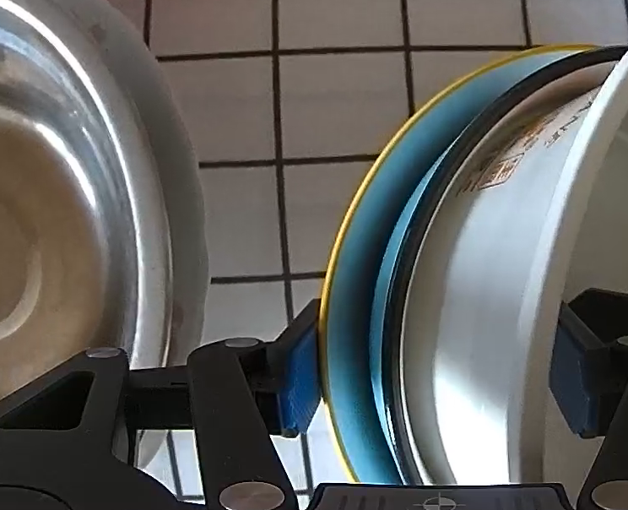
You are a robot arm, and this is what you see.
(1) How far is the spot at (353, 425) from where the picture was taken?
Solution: Roughly 12.5 cm from the viewpoint.
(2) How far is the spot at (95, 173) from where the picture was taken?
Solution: Roughly 20.0 cm from the viewpoint.
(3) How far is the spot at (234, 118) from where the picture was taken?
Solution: Roughly 21.7 cm from the viewpoint.
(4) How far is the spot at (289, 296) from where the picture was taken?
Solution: Roughly 21.8 cm from the viewpoint.
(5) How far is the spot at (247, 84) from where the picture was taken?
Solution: Roughly 21.7 cm from the viewpoint.
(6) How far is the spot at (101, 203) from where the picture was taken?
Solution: Roughly 20.4 cm from the viewpoint.
